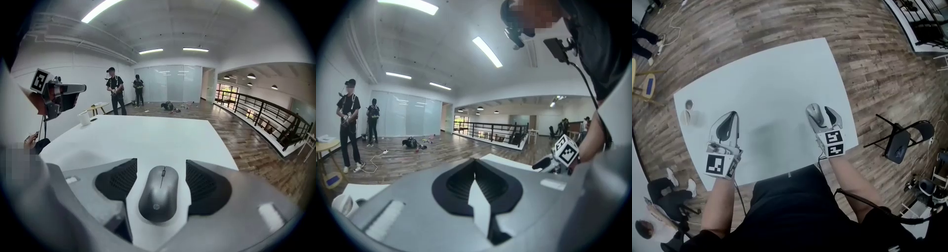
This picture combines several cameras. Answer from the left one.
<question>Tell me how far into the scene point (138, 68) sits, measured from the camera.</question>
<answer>377.6cm</answer>
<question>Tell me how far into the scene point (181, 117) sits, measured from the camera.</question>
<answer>219.7cm</answer>
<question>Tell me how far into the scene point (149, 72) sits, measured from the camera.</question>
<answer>383.9cm</answer>
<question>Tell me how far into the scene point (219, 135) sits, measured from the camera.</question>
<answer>133.1cm</answer>
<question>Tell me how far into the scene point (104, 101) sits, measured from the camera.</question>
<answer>253.7cm</answer>
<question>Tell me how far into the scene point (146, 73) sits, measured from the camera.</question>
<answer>388.6cm</answer>
